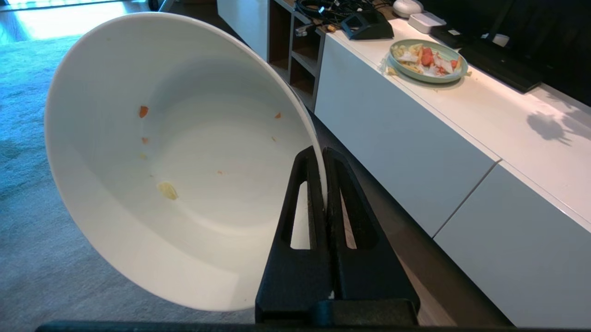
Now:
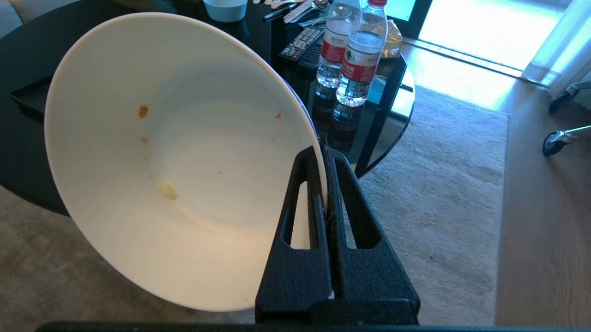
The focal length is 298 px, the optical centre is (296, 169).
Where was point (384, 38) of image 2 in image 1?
out of view
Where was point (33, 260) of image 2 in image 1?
out of view
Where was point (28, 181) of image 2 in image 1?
out of view
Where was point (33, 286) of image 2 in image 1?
out of view
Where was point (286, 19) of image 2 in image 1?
out of view
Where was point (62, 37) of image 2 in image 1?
out of view
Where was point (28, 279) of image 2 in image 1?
out of view
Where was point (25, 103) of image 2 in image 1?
out of view
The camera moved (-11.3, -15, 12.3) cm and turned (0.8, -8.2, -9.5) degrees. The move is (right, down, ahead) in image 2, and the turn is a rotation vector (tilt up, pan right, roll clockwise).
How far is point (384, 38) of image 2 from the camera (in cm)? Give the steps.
Same point in image 1: out of view, so can't triangulate
Estimated depth ≈ 50.4 cm
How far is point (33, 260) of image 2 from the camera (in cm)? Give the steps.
Same point in image 1: out of view, so can't triangulate
Estimated depth ≈ 76.9 cm
